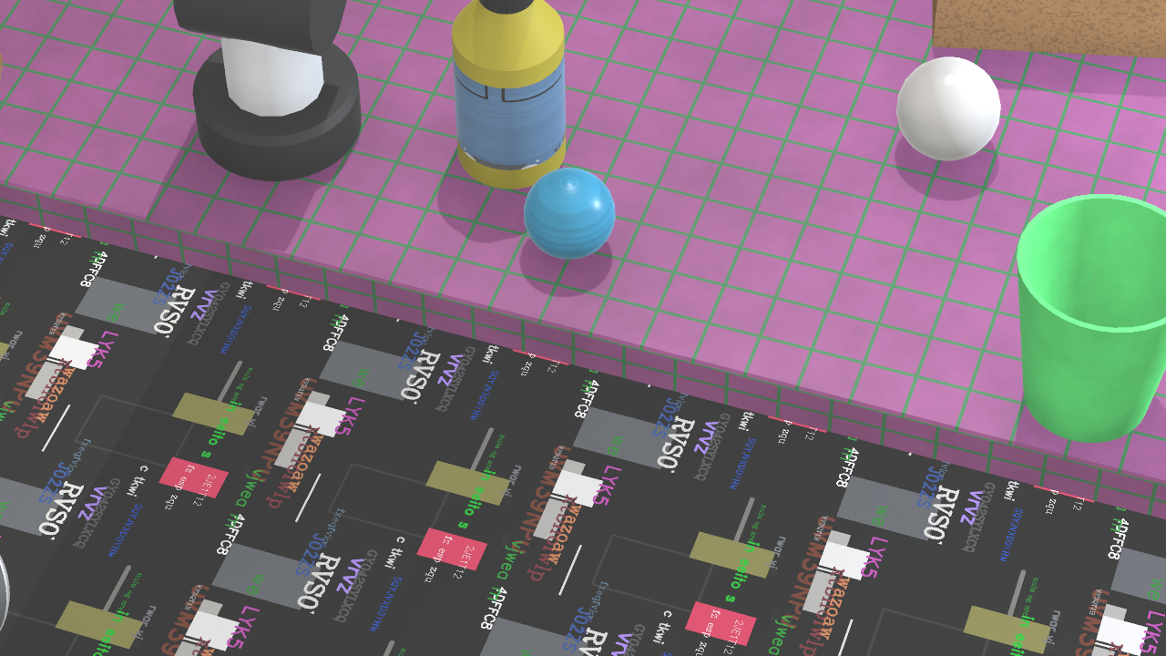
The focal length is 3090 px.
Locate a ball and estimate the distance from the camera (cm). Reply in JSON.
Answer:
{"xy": [569, 213], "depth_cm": 162.5}

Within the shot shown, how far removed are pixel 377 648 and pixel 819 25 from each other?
695 mm

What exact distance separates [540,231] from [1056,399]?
0.285 m

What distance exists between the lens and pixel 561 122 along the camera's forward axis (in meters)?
1.684

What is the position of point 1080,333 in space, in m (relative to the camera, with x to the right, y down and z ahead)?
(0.241, 0.002, 1.498)

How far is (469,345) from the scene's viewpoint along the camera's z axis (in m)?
2.452

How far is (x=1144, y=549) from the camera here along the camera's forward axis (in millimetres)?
2317

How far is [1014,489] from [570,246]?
0.813 meters

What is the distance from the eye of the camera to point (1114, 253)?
1571mm

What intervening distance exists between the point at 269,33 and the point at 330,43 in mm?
44

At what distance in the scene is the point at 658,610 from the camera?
2283 mm

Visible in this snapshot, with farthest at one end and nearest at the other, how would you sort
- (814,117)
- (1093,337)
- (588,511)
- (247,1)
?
(588,511), (814,117), (247,1), (1093,337)

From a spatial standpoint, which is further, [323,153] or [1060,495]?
[1060,495]

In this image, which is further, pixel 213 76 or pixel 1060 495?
pixel 1060 495

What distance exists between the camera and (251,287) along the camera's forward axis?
2493mm

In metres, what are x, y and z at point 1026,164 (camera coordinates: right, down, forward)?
(0.244, -0.090, 1.706)

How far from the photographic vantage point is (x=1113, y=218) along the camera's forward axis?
5.105ft

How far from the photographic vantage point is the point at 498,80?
1633 millimetres
